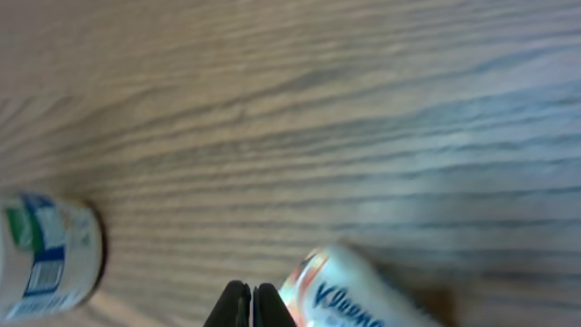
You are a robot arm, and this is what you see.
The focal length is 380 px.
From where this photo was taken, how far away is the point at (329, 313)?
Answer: 11.9 centimetres
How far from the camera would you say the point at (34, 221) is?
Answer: 17.3 centimetres
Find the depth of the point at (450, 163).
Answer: 14.0 centimetres
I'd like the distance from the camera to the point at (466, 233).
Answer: 13.5 centimetres
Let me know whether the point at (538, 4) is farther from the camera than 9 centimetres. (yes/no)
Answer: yes
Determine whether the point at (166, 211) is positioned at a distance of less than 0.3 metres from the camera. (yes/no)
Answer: yes
